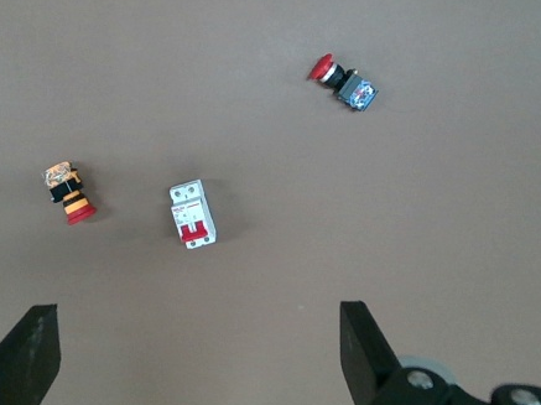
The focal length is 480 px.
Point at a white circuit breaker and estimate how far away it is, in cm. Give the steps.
Location: (191, 208)
Edges: (183, 184), (201, 245)
Size in pixels = √((201 - 183)² + (245 - 184)²) = 64 px
Real size ≈ 7.6 cm
Distance from the camera = focal length × real size / size in pixels = 480 × 7.6 / 64 = 57.0 cm
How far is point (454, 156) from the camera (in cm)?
61.5
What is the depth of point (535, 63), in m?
0.604
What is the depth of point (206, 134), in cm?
61.9
